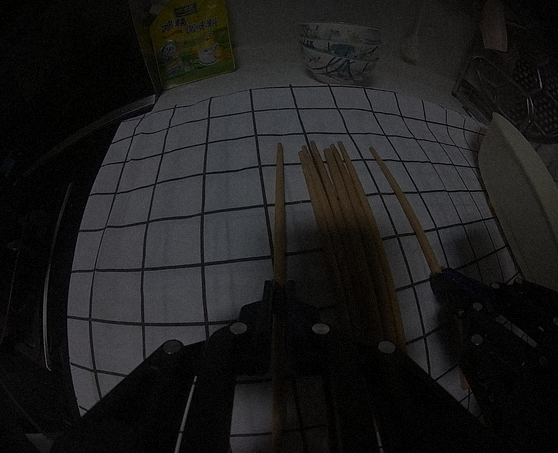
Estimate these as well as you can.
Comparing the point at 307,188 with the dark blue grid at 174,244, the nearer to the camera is the dark blue grid at 174,244.
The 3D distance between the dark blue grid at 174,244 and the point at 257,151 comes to 10.6 cm.
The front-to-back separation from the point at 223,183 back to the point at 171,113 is 3.7 cm.
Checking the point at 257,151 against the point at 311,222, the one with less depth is the point at 311,222.
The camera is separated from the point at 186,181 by 16.5 cm.
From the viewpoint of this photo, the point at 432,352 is 10.7 cm away.
